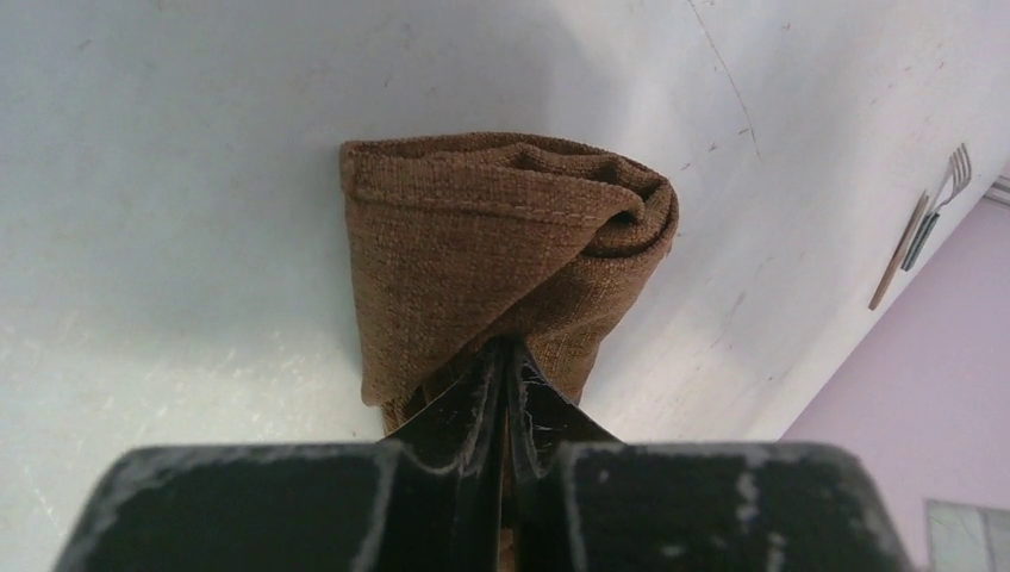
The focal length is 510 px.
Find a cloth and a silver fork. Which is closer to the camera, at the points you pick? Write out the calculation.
Cloth: pixel (513, 227), depth ≈ 10.4 cm
Silver fork: pixel (959, 163), depth ≈ 49.7 cm
Comparison: 10.4 < 49.7
Answer: cloth
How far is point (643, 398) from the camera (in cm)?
29.8
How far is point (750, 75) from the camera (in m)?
0.183
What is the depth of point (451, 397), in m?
0.097
